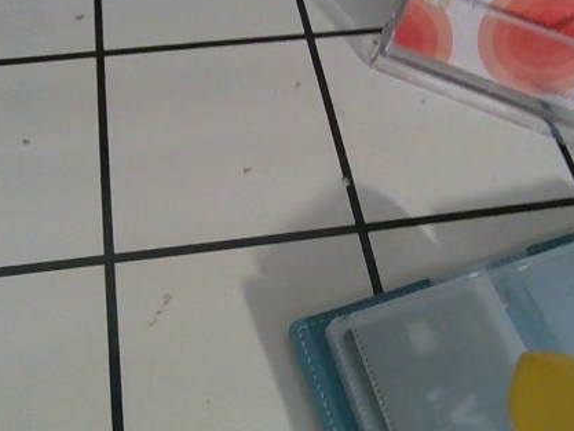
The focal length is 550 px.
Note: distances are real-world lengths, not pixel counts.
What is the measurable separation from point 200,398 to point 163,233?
6.3cm

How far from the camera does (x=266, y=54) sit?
0.252m

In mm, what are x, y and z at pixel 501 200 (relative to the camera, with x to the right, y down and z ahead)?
(89, -7, 237)

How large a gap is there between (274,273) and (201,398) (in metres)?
0.052

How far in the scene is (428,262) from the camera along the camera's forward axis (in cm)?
22.1

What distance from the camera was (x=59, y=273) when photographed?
198 millimetres

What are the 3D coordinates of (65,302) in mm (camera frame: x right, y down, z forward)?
(-81, 32, 195)

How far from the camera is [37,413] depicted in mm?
179

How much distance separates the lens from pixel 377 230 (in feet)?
0.733

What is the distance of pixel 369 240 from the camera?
221 millimetres

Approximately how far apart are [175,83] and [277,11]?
2.59 inches

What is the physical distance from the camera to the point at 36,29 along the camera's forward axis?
0.241m

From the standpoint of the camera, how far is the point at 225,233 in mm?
214

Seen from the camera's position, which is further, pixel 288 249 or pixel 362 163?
pixel 362 163

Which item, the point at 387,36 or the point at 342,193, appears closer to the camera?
the point at 342,193

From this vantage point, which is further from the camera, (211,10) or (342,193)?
(211,10)

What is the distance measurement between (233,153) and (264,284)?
2.28 inches

